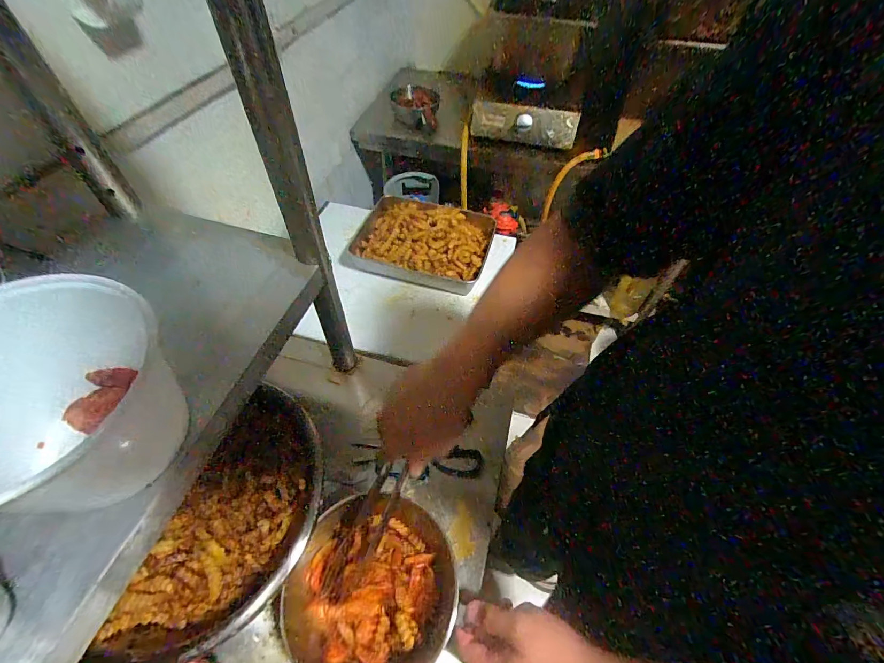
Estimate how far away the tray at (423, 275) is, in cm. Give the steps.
Edges: (357, 229), (486, 260)
Physical span ≈ 31.6 cm
Apparent span = √((486 − 357)² + (260 − 229)²) = 133 px
Focal length ≈ 380 px
Depth = focal length × physical span / apparent span = 380 × 31.6 / 133 = 90.3 cm
